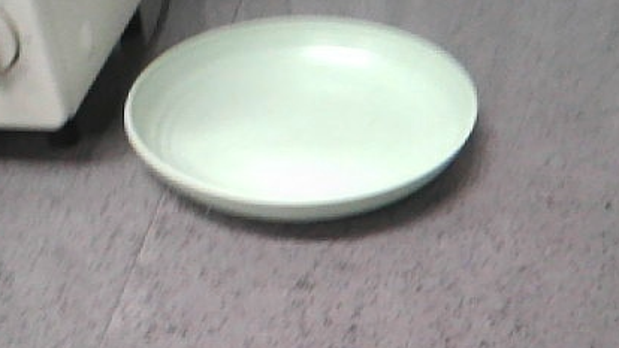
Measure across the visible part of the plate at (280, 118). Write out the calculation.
Actual size ≈ 19.0 cm
Opposite edges: (124, 118), (474, 118)
Size in pixels = 474 - 124 = 350 px
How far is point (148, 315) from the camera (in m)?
0.332
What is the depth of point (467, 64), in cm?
50.5
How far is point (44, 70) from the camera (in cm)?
37.4
